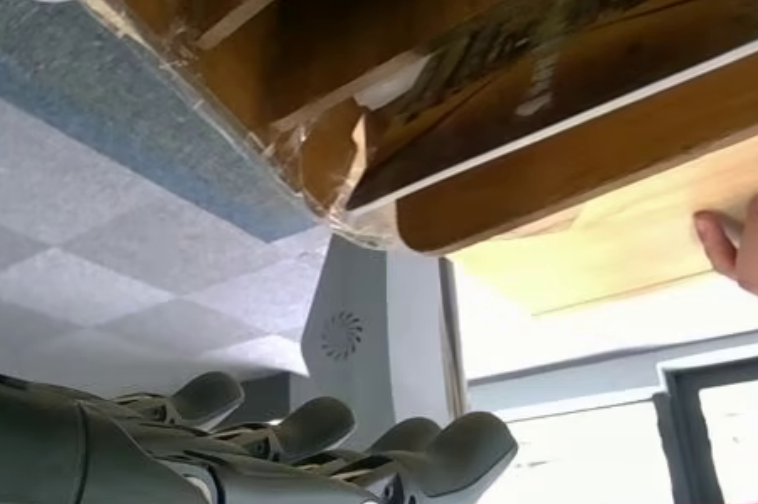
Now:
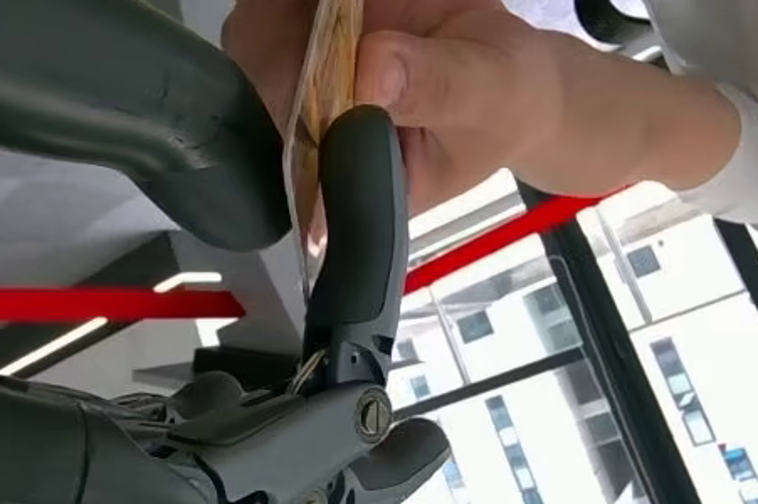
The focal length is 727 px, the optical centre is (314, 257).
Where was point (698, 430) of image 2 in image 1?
out of view
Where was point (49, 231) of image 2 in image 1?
[180, 343]
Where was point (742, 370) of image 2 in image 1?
out of view
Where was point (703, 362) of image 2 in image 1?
out of view
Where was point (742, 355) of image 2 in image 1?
out of view
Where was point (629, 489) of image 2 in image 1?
out of view
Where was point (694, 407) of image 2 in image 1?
out of view
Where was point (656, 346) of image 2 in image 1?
out of view
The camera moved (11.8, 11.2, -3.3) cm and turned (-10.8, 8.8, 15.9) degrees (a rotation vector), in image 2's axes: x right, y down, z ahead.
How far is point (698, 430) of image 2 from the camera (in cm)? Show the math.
Match in image 1: out of view, so can't triangulate
Depth ≈ 315.2 cm
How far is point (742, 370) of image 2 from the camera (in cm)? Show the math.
Match in image 1: out of view, so can't triangulate
Depth ≈ 308.2 cm
